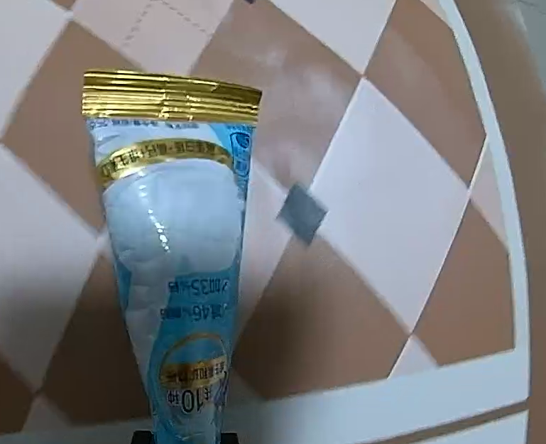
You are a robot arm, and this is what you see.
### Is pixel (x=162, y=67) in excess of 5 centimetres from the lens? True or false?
True

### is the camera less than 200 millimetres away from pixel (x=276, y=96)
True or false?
True

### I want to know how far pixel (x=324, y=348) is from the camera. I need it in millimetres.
107 millimetres

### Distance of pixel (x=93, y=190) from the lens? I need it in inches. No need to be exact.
4 inches

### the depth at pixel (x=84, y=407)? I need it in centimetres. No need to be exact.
10 centimetres

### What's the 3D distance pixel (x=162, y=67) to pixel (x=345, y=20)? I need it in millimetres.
54 millimetres

